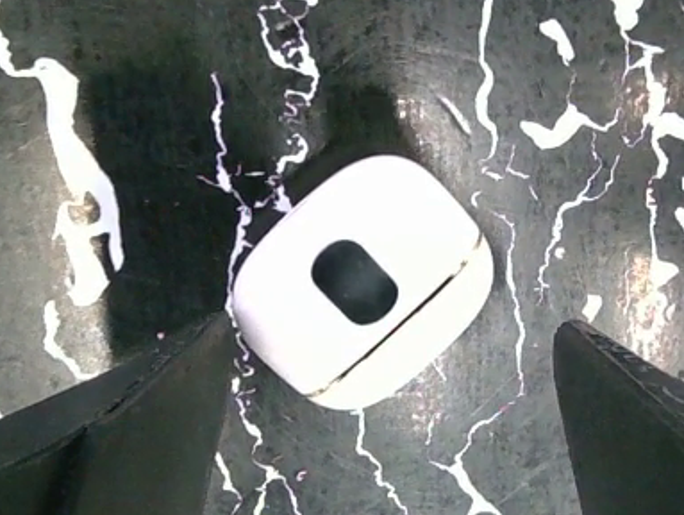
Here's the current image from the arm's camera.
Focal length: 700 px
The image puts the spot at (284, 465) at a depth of 177 mm.
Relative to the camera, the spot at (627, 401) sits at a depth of 99 mm.
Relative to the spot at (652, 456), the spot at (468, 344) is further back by 86 mm.
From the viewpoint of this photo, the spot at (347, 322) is 145 mm away.
